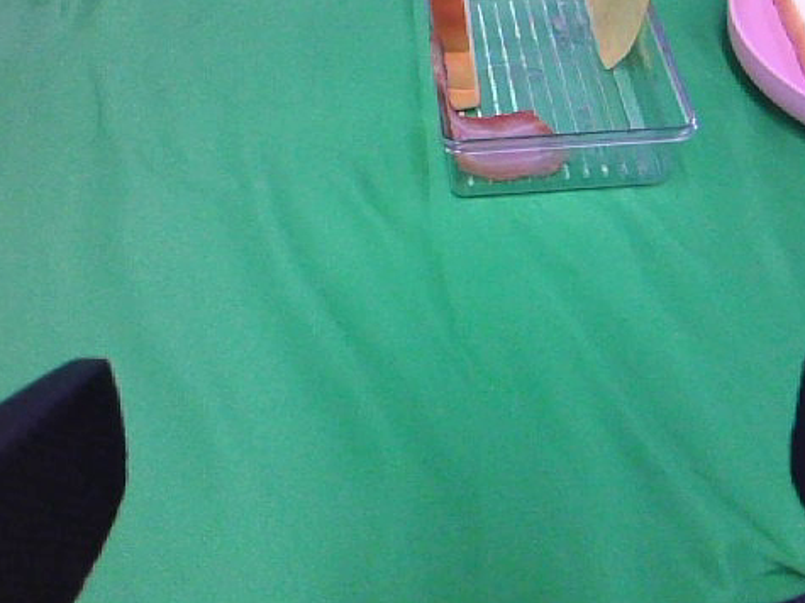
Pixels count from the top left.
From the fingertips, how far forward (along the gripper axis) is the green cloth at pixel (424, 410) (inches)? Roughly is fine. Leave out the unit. 9
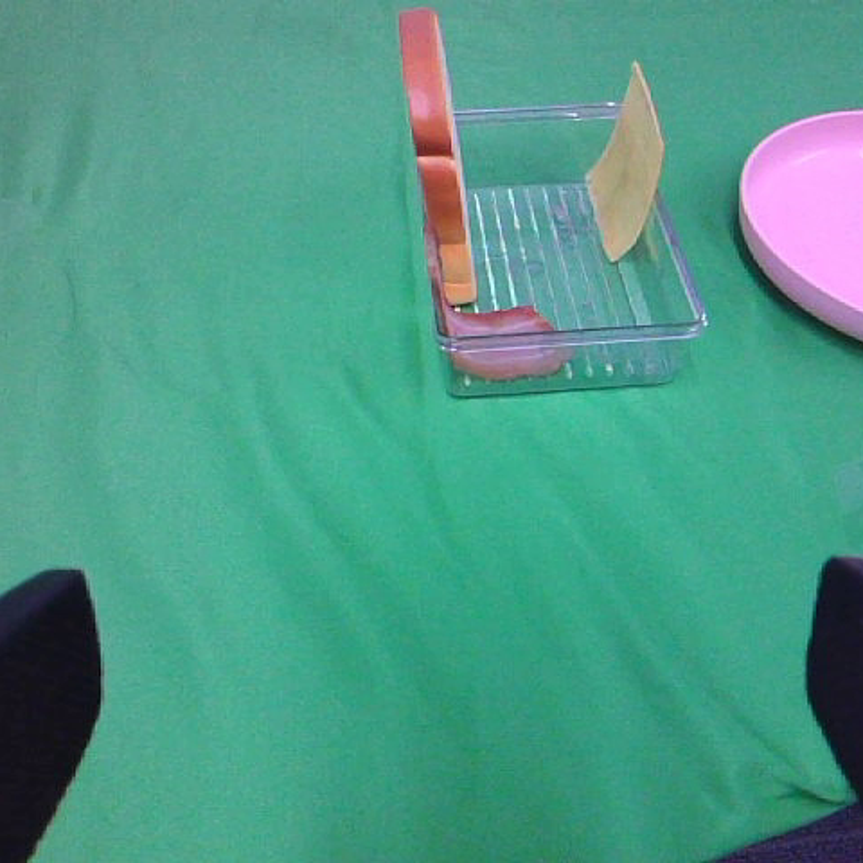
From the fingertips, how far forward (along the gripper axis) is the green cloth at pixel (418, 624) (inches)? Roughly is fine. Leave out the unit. 9
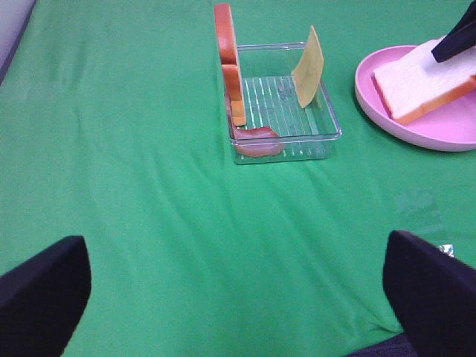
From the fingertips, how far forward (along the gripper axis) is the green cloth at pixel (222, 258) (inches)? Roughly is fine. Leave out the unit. 9
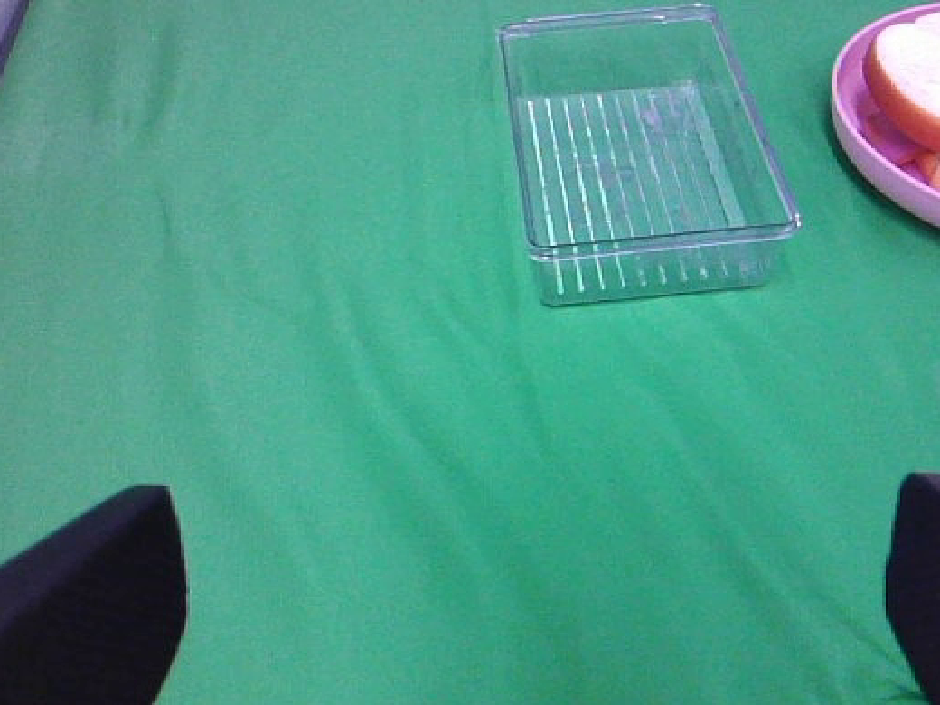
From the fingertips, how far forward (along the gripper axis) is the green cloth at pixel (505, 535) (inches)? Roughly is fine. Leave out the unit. 9
